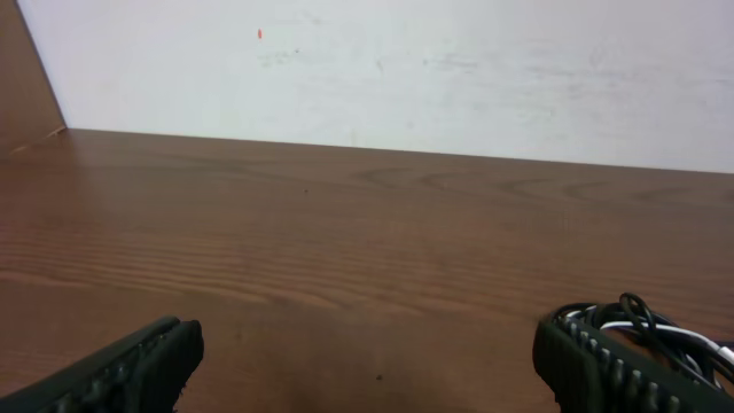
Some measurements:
Give me the range from the camera to the spot at (677, 95).
a. 94.3 centimetres
b. 31.6 centimetres
c. 54.6 centimetres
d. 163.0 centimetres

c. 54.6 centimetres

Is the spot at (23, 22) located more distant from the camera compared to the spot at (518, 374)?
a. Yes
b. No

a. Yes

Estimate depth: the spot at (717, 125).
a. 27.2 centimetres
b. 56.5 centimetres
c. 117.3 centimetres

b. 56.5 centimetres

What distance is the spot at (416, 46) from the camera at?
a. 104.7 centimetres
b. 53.5 centimetres
c. 27.4 centimetres
d. 204.8 centimetres

b. 53.5 centimetres

